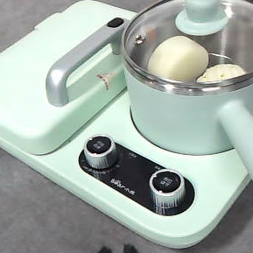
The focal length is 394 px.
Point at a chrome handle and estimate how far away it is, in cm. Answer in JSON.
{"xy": [77, 59], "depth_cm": 42.6}
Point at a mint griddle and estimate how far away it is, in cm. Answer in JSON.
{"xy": [34, 87], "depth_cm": 46.0}
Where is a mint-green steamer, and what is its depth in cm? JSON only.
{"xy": [201, 109], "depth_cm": 35.8}
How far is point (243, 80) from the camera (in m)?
0.345
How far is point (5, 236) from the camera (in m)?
0.438
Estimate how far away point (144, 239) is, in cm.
41.4
